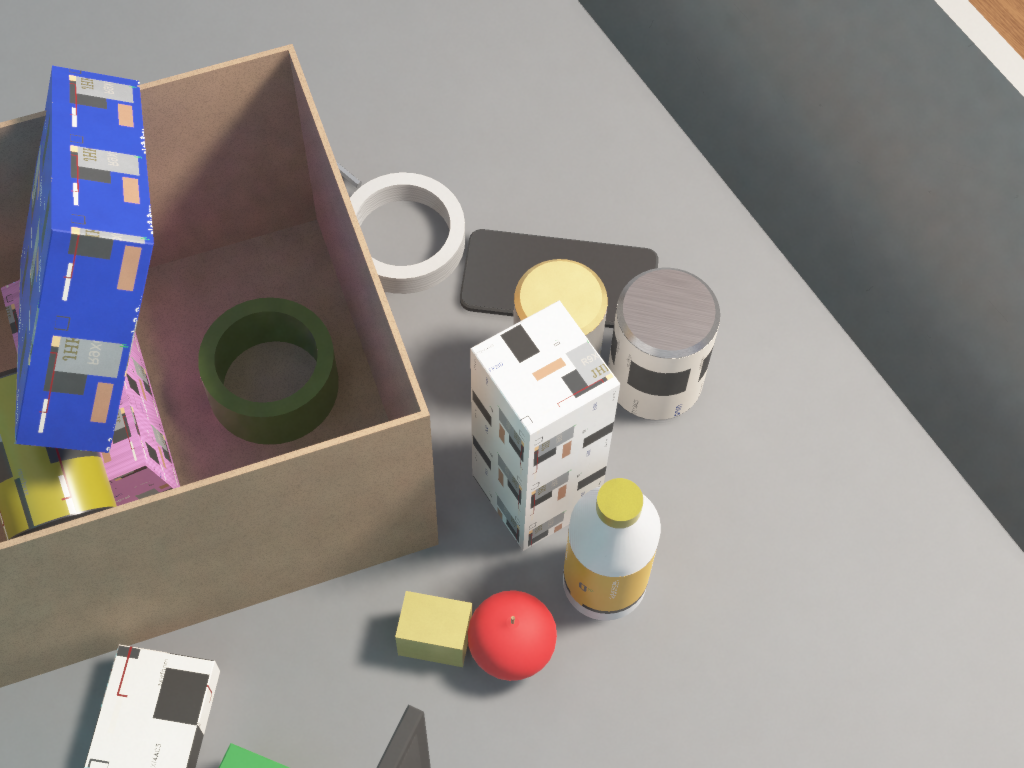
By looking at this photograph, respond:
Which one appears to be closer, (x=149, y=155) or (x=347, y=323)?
(x=149, y=155)

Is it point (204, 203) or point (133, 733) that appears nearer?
point (133, 733)

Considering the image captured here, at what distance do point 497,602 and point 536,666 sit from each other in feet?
0.17

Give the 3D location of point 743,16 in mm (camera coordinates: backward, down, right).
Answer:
(-1396, -312, 197)

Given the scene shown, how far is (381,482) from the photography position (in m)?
1.07

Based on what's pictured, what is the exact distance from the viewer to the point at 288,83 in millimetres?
1161

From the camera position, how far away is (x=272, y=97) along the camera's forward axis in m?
1.17

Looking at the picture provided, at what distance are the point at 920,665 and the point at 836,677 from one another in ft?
0.20

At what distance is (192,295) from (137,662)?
30.5 centimetres

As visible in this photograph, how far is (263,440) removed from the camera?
1.23m

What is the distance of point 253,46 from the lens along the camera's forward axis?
1.40m

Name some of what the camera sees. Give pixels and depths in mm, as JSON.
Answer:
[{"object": "bottle", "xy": [610, 550], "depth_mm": 1076}]

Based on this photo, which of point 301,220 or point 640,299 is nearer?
point 640,299

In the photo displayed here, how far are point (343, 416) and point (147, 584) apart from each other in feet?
0.74

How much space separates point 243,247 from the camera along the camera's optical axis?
131.0cm

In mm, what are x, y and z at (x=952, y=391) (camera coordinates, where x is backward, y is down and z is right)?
(-1393, 6, 373)

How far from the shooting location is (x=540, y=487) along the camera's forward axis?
1110mm

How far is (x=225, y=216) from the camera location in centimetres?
127.5
